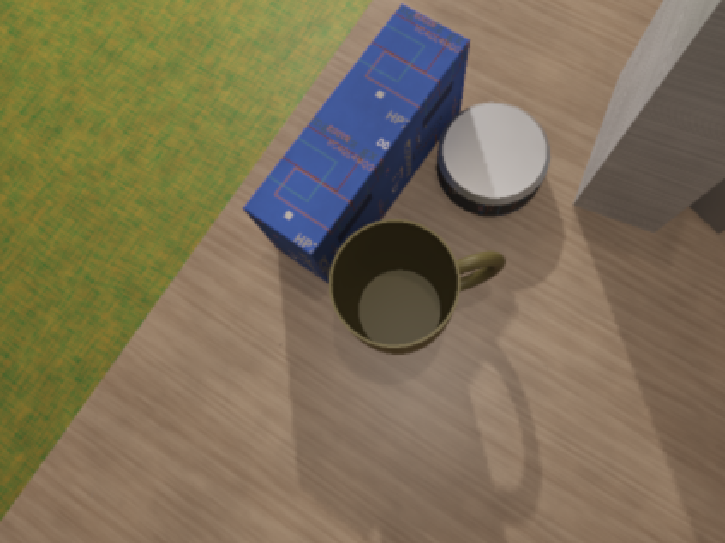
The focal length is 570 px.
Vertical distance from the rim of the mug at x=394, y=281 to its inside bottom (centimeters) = 10
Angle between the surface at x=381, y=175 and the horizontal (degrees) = 89
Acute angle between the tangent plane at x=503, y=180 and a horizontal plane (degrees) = 0
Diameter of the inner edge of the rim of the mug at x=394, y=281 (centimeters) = 8
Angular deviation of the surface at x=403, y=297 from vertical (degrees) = 90
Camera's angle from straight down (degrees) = 15
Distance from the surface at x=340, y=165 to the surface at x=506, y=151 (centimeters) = 14
